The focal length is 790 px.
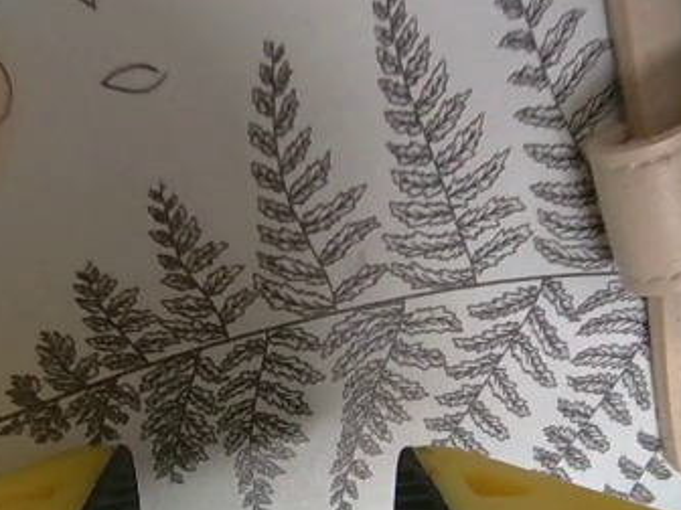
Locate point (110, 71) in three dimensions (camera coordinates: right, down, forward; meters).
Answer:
(-0.025, -0.020, 0.082)

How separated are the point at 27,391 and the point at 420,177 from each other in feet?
0.180

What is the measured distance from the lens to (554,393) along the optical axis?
0.125 meters

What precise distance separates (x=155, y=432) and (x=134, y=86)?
4.2 cm

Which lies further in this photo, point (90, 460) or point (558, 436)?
point (558, 436)

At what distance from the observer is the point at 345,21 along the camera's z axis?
0.093m

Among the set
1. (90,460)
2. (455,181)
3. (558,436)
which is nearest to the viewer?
(90,460)

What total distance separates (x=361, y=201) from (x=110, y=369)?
0.037 m

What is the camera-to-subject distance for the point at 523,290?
0.117 meters

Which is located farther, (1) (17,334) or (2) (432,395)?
(2) (432,395)

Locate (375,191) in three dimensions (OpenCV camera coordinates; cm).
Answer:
(0.4, -0.8, 10.1)

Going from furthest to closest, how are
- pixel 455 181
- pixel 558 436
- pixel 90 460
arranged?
1. pixel 558 436
2. pixel 455 181
3. pixel 90 460

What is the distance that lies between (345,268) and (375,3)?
0.033m

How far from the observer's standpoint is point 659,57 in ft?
0.373

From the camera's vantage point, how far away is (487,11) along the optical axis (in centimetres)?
10.2

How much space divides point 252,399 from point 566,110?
0.058 m

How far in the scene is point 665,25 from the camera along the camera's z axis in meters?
0.113

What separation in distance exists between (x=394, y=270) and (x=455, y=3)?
0.035 metres

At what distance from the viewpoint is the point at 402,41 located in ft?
0.319

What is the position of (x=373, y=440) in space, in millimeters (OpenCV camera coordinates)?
(4, 25, 111)

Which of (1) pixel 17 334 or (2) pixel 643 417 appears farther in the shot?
(2) pixel 643 417

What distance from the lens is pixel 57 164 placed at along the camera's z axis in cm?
8.2

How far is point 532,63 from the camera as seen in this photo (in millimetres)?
107
